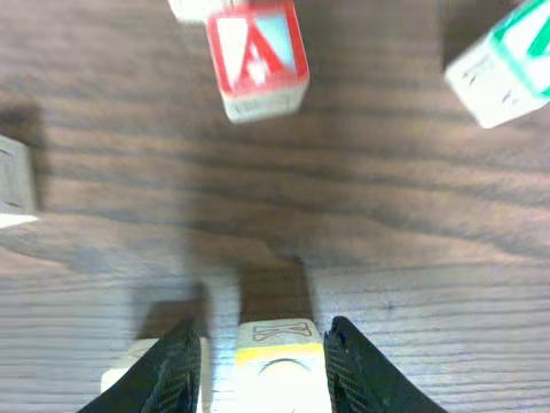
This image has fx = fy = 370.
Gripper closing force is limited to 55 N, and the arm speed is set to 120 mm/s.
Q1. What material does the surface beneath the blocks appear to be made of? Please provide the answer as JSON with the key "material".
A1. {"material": "wood"}

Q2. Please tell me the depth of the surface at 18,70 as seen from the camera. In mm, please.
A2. 145 millimeters

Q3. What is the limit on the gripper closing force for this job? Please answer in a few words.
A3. 55 N

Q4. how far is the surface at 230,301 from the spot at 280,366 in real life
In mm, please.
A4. 37 millimeters

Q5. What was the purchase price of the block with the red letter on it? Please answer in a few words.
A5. The photo cannot show that.

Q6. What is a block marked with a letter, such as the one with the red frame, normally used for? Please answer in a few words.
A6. Play and learning letters.

